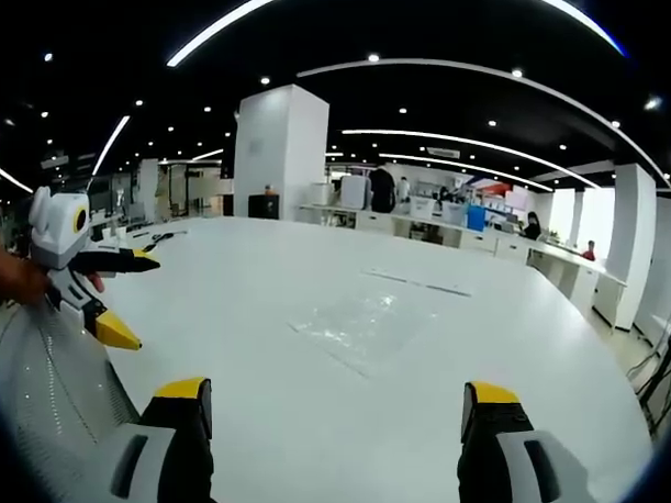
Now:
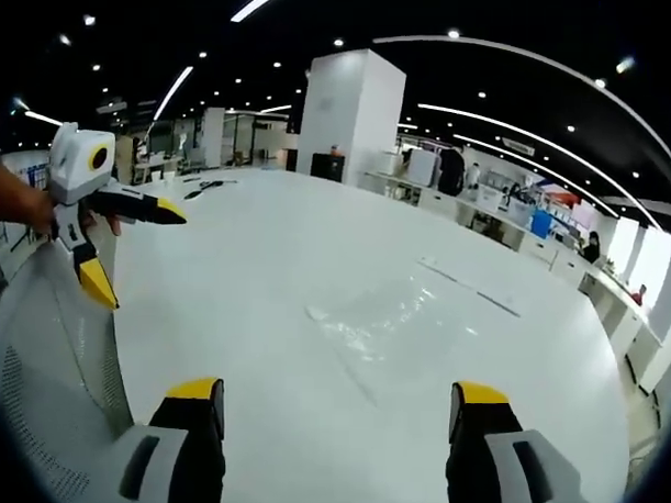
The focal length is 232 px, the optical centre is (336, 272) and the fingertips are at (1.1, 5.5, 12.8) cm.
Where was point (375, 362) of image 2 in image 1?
[360, 353]
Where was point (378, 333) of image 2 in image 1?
[354, 332]
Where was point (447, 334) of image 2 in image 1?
[414, 323]
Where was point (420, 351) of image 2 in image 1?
[394, 338]
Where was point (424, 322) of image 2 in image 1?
[390, 317]
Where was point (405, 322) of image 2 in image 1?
[374, 320]
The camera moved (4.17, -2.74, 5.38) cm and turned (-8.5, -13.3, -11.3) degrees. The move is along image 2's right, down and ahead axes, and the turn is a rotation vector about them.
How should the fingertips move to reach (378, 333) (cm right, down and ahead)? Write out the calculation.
In image 1: (354, 332)
Lens distortion: small
Without the rotation = (354, 332) rotated by (8.5, 13.3, 11.3) degrees = (399, 306)
Parallax in y = 306 - 333 = -27 px
Pixels from centre = 306 - 272 = 34 px
Depth = (focal length · move down - pixels from centre · move ahead) / parallax = (232 · (-2.74) - 34 · 5.38) / (-27) = (-635.68 - 182.92) / (-27) = -818.6 / (-27) = 30.3 cm
Right of the camera ≈ 5.7 cm
Down from the camera ≈ 8.3 cm
From the fingertips = (right, down, depth) - fingertips = (5.7, 8.3, 30.3) - (1.1, 5.5, 12.8) = (4.6, 2.8, 17.5) cm
Between the fingers? no
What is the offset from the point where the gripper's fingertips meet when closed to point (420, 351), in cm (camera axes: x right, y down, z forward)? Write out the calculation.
In image 1: (394, 338)
Lens distortion: too large to triangulate
Estimated depth ≈ 27.7 cm
Right of the camera ≈ 11.0 cm
Down from the camera ≈ 10.5 cm
From the fingertips = (right, down, depth) - fingertips = (11.0, 10.5, 27.7) - (1.1, 5.5, 12.8) = (9.9, 5.0, 14.9) cm
Between the fingers? no
